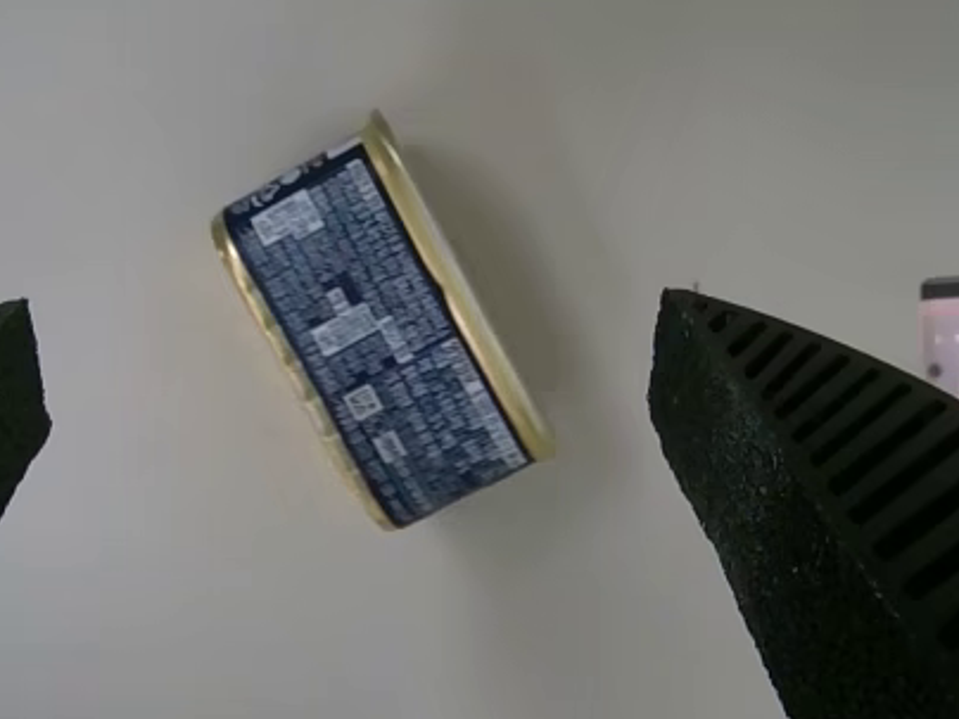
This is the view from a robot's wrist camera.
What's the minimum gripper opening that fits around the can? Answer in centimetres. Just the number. 4.9
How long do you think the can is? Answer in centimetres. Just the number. 9.1
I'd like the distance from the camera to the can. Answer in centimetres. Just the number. 22.6
